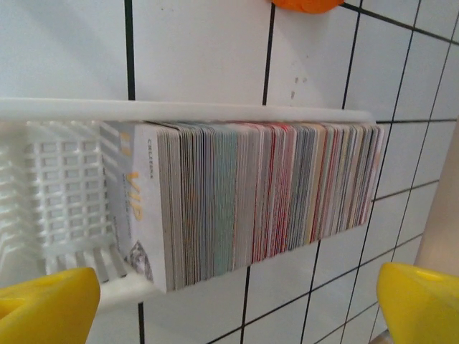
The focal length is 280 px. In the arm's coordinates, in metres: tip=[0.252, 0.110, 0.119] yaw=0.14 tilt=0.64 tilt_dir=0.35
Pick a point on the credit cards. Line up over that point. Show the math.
Credit cards: pixel (265, 194)
Spot straight below the gripper: (170, 221)
Error right in the image ≈ 0.057 m
Error up in the image ≈ -0.001 m
Image right, in the arm's axes = (cos(yaw), sin(yaw)) = (cos(0.14), sin(0.14)) = (0.990, 0.140)
Image up, in the arm's axes = (-sin(yaw), cos(yaw)) = (-0.140, 0.990)
Move = error right × image right + error up × image up = 0.057 × (0.990, 0.140) + (-0.001) × (-0.140, 0.990) = (0.057, 0.007) m
Target = tip + move = (0.252, 0.110) + (0.057, 0.007) = (0.309, 0.117) m
Length of the move = √(0.057² + 0.007²) = 0.057 m
Already lined up (within 0.02 m)? 0.057 ≥ 0.02, so no
